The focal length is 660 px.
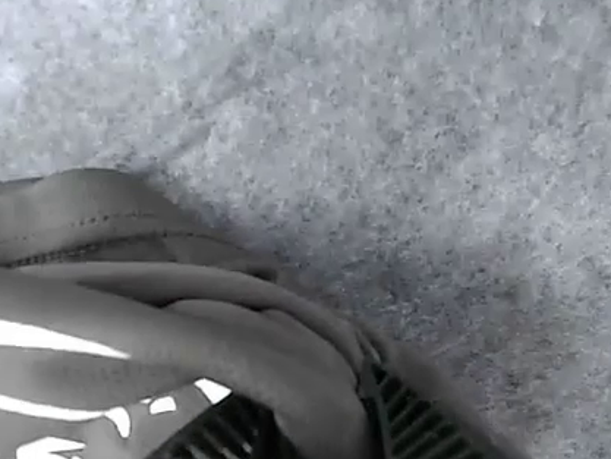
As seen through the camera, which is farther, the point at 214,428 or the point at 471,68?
the point at 471,68

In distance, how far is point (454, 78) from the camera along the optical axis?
0.15 m

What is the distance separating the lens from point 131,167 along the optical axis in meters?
0.17

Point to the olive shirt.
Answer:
(75, 299)

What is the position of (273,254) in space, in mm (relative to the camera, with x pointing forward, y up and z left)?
(165, -6, 8)

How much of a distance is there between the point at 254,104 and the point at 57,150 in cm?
5.0

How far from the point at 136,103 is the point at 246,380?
0.08 m

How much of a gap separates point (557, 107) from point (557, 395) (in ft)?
0.23

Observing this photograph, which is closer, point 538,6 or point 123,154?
point 538,6

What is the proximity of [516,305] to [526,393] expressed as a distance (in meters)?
0.02

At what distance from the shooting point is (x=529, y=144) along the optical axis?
0.15m

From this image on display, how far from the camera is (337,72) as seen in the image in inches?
6.11

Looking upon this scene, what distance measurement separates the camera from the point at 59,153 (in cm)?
16.9

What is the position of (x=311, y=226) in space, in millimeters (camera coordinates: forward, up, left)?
(162, 1, -1)

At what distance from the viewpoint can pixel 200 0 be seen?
0.516 ft

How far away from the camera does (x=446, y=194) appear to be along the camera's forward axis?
0.16m

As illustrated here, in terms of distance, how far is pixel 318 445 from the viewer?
10.9 centimetres

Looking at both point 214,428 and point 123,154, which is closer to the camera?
point 214,428
